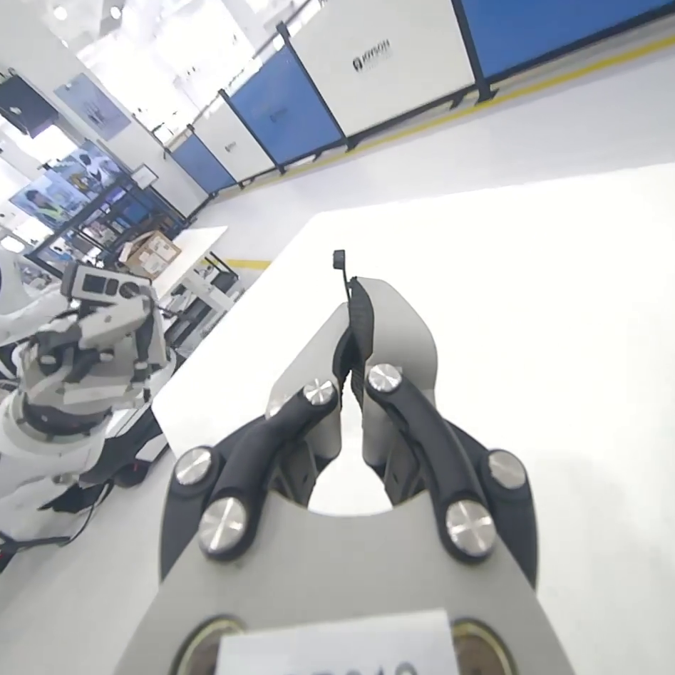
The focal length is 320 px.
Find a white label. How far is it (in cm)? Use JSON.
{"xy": [401, 656], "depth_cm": 4.2}
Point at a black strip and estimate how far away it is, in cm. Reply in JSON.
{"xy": [484, 89], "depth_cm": 216.9}
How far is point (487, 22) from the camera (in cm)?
185.9
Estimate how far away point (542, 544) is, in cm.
21.6
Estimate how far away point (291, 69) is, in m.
2.72
